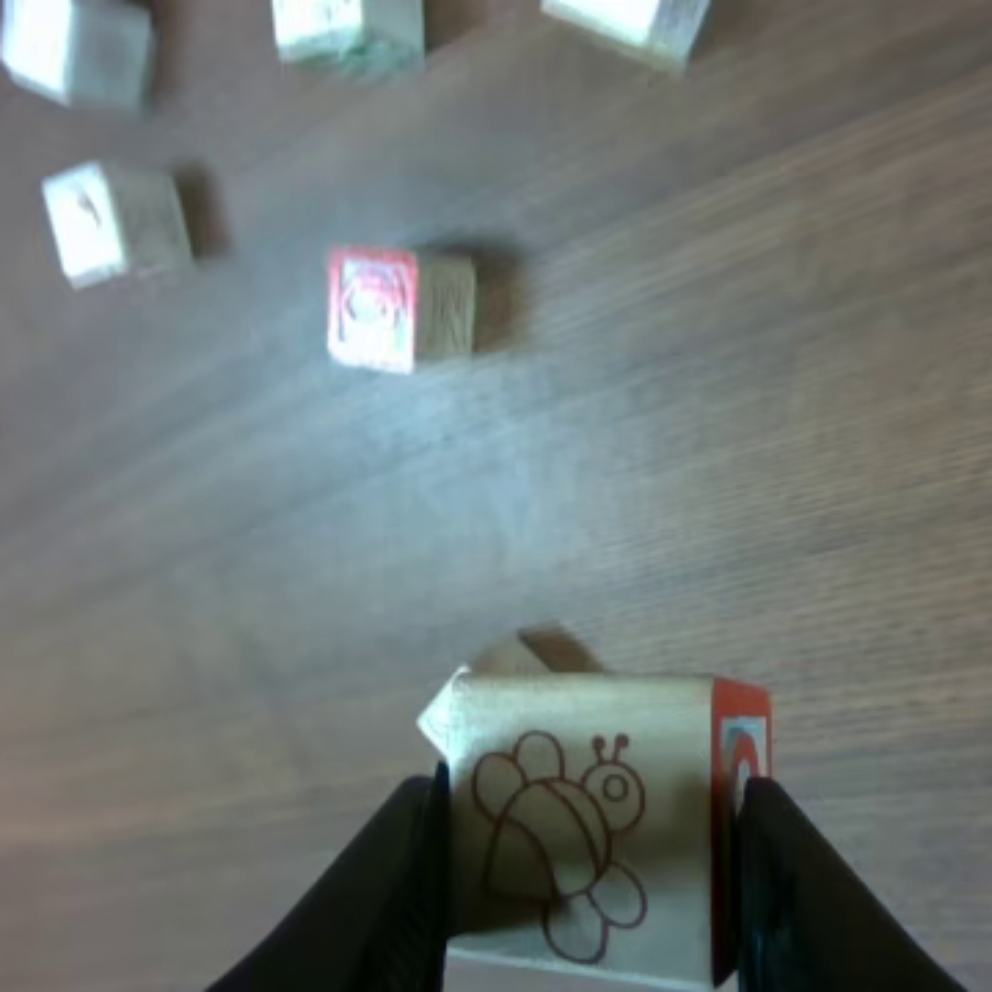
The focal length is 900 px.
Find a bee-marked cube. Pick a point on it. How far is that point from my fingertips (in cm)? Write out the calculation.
Where the fingertips would meet: at (593, 821), depth ≈ 9.5 cm
Bee-marked cube: at (117, 216), depth ≈ 28.3 cm
Forward = object depth - fingertip depth = 28.3 - 9.5 = 18.8 cm
Right of the fingertips ≈ -15.2 cm
Down from the fingertips ≈ -12.3 cm
Total distance = √(forward² + right² + down²) = √(18.8² + (-15.2)² + (-12.3)²) = 27.1 cm
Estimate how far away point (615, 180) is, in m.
0.240
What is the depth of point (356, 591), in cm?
30.3
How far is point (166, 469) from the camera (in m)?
0.331
